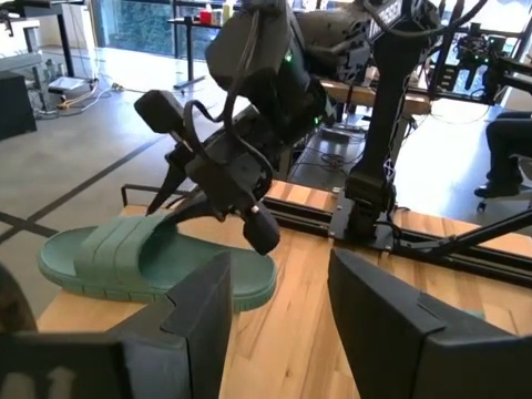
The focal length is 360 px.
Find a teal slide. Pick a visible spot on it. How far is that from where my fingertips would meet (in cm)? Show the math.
Where the fingertips would meet: pixel (283, 265), depth ≈ 11.0 cm
Teal slide: pixel (121, 261), depth ≈ 36.5 cm
Ahead = object depth - fingertip depth = 36.5 - 11.0 = 25.5 cm
Right of the fingertips ≈ -14.2 cm
Down from the fingertips ≈ 4.0 cm
Distance = sqrt(ahead^2 + right^2 + down^2) = sqrt(25.5^2 + (-14.2)^2 + 4.0^2) = 29.5 cm
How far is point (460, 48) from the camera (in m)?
2.000
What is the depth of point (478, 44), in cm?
196.5
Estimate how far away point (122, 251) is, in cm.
36.8
